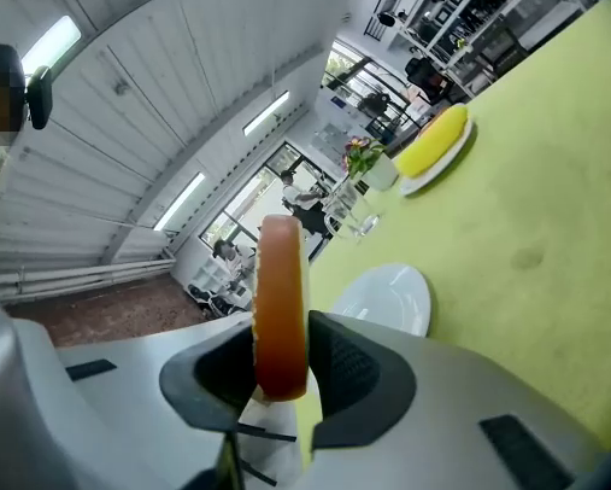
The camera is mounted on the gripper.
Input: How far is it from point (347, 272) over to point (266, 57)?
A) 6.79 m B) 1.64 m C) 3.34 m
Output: C) 3.34 m
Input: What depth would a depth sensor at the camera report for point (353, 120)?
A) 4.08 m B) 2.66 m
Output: A) 4.08 m
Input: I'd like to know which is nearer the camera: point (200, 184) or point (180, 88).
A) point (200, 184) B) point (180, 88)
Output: B) point (180, 88)
